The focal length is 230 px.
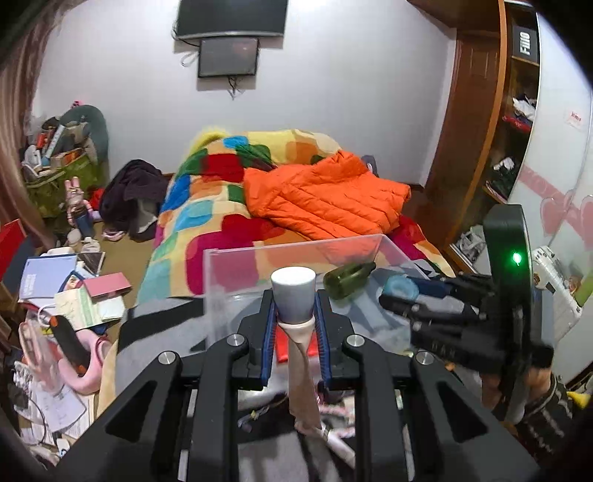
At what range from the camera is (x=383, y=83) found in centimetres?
150.1

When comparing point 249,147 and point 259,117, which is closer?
point 249,147

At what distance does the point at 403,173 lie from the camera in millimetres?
2192

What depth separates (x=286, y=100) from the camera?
1458mm

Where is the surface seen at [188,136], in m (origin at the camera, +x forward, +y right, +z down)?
(1.408, -0.792, -0.755)

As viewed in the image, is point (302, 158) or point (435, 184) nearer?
point (302, 158)

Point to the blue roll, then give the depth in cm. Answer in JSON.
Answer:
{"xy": [398, 287], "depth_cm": 21.8}

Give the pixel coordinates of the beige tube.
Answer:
(302, 375)

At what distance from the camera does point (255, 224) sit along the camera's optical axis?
0.565m

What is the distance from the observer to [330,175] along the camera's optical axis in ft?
2.216

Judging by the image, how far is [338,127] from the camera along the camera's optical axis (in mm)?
1704

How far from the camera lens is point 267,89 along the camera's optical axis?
1.369 m

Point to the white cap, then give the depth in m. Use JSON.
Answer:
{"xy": [293, 295], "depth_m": 0.108}

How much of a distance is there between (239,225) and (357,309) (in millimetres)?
356

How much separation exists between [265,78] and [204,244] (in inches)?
56.01

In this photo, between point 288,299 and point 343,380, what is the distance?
0.051 meters

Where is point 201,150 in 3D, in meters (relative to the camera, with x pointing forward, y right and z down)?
(0.772, -0.367, -0.340)

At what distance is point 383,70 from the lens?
4.659 ft

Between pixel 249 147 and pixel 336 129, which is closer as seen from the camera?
pixel 249 147

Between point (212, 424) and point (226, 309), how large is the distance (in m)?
0.247
